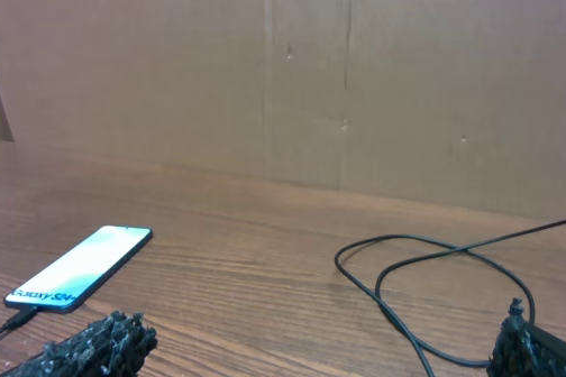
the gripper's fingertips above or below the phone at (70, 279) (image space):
below
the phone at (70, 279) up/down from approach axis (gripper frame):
17 cm down
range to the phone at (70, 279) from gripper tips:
41 cm
